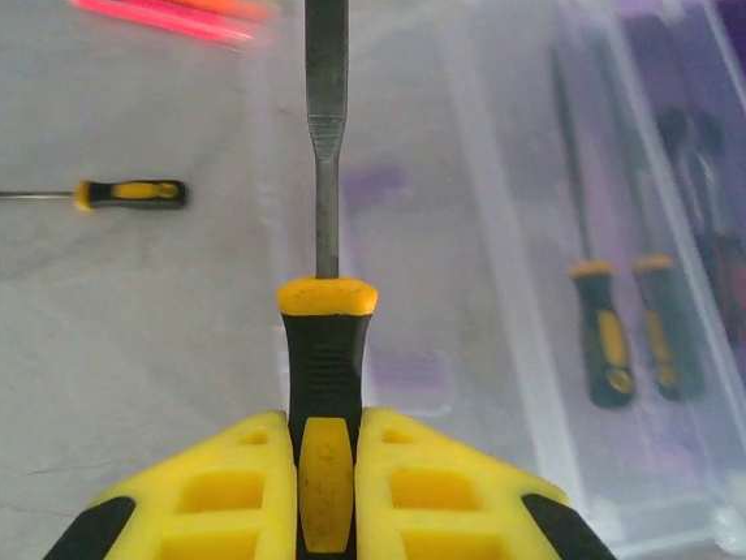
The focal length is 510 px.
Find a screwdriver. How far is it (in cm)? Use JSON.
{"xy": [611, 384], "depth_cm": 21.0}
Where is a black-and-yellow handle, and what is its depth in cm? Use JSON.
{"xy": [130, 194], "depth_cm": 28.2}
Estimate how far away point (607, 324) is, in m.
0.214
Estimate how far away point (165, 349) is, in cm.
27.5
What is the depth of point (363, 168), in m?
0.312
